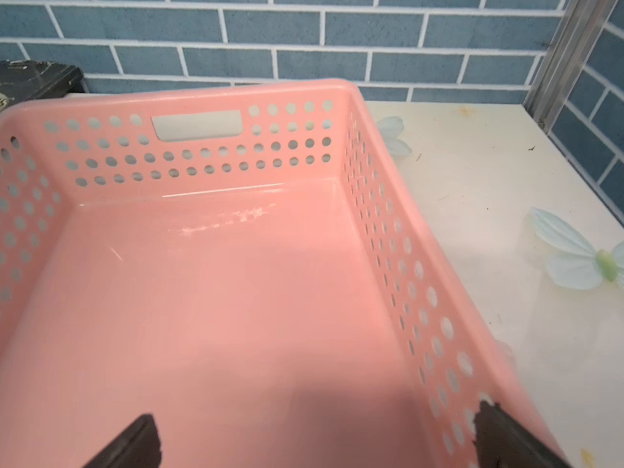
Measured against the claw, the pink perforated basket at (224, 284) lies left.
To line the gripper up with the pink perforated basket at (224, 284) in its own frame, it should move 64 millimeters left and 45 millimeters down.
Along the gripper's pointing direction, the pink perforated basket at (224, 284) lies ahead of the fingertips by 132 millimeters.
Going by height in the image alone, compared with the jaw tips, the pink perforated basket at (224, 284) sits higher.
